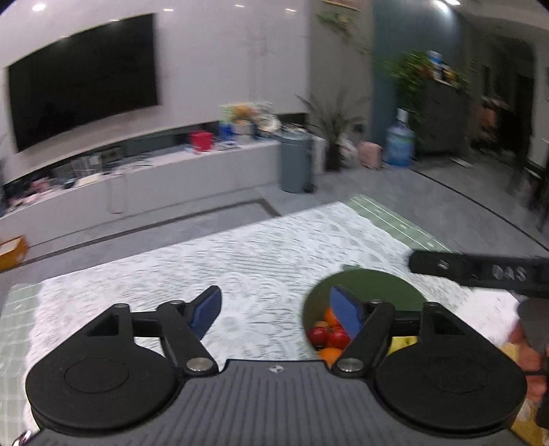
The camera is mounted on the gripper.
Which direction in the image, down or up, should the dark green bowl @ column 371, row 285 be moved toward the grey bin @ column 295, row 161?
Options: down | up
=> up
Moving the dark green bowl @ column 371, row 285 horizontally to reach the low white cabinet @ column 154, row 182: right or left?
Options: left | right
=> left
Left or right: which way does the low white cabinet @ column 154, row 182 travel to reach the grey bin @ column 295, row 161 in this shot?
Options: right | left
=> right
